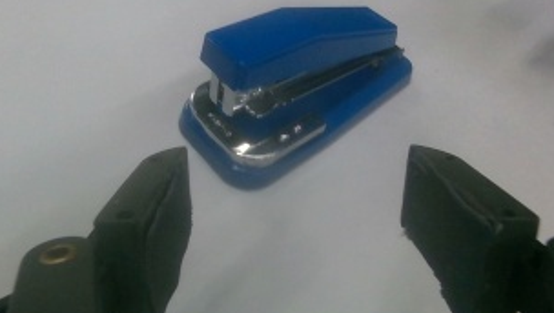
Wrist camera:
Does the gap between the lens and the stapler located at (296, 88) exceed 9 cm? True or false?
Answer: true
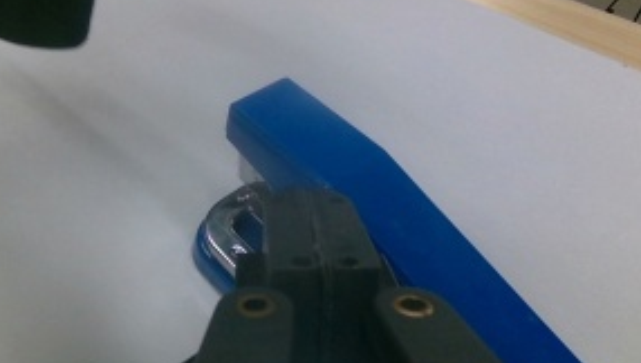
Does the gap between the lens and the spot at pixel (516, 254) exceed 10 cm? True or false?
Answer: true
